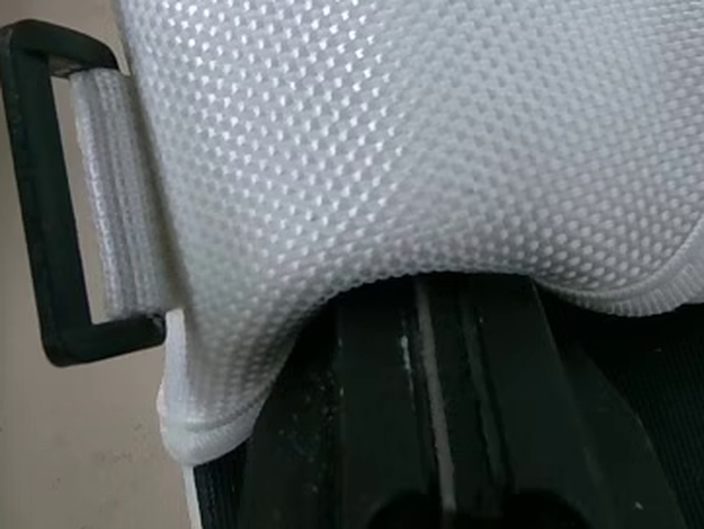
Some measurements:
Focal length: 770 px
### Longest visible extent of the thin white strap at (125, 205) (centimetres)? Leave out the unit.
2.4

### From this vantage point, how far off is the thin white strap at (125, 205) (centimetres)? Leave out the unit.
7.2

